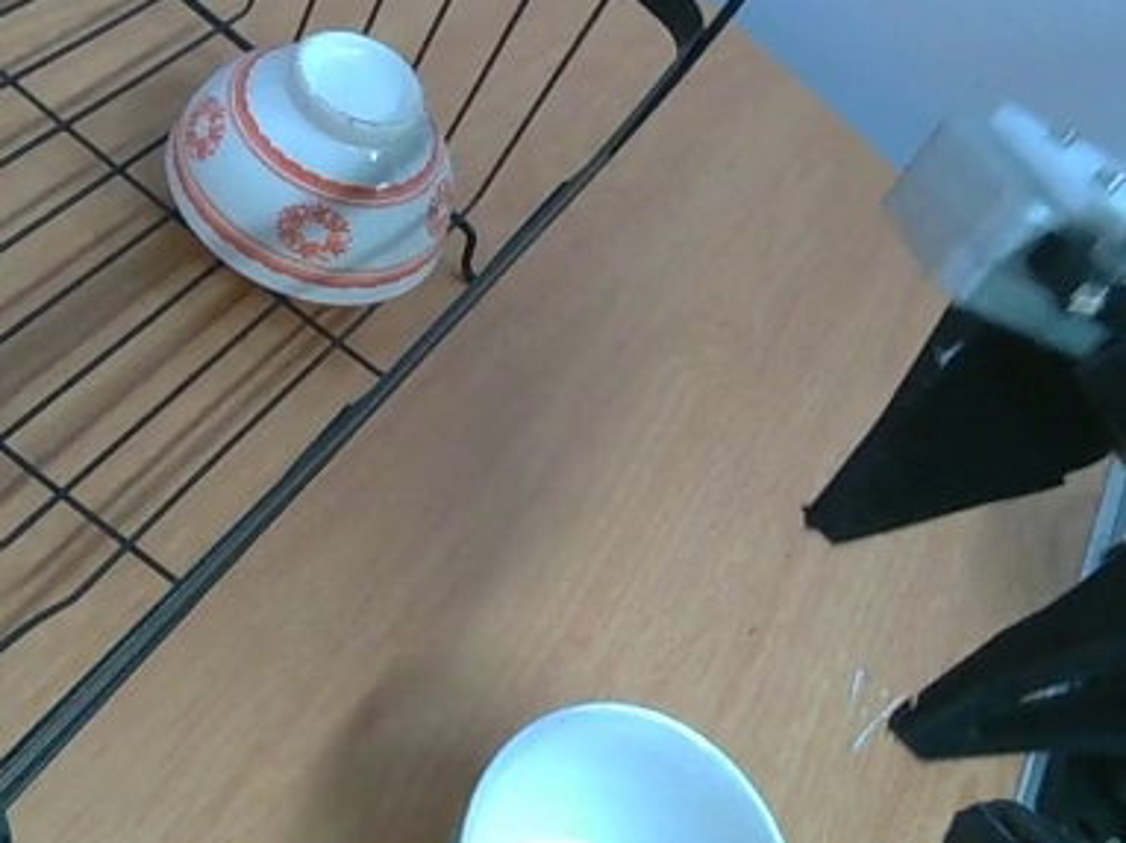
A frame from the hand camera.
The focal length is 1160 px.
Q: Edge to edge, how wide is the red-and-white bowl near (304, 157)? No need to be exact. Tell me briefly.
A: 10 cm
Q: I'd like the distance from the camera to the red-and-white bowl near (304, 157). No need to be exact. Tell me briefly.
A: It's 40 cm away.
